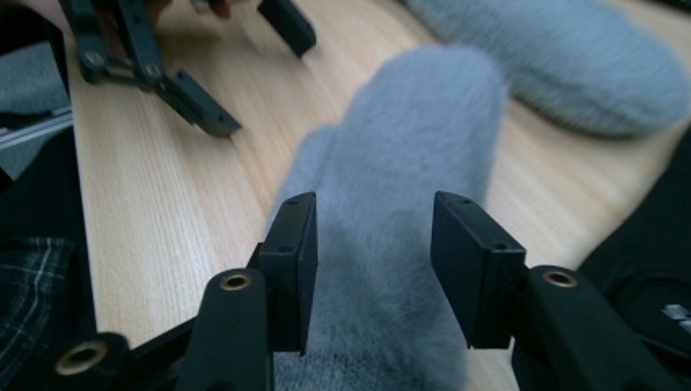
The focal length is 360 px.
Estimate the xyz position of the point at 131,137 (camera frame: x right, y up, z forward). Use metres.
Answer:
(-0.125, 0.034, 0.206)

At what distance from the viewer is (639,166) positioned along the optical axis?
17.6 centimetres

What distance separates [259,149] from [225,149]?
0.065ft

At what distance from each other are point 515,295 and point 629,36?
0.18 meters

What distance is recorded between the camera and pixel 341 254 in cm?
13.2

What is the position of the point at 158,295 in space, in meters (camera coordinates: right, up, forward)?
(-0.082, -0.044, 0.155)

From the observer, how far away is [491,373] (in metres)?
0.13

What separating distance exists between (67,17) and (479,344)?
0.20 meters

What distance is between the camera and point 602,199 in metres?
0.17

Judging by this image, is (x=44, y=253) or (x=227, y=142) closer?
(x=227, y=142)

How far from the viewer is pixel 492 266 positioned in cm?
7.0

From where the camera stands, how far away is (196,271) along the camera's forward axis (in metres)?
0.16

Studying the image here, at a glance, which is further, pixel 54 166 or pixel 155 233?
pixel 54 166

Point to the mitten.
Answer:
[408,163]

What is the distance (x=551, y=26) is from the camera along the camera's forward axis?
0.18 m

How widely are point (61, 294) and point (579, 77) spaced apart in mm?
335

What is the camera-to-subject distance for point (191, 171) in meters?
0.19

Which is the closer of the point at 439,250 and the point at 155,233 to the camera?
the point at 439,250
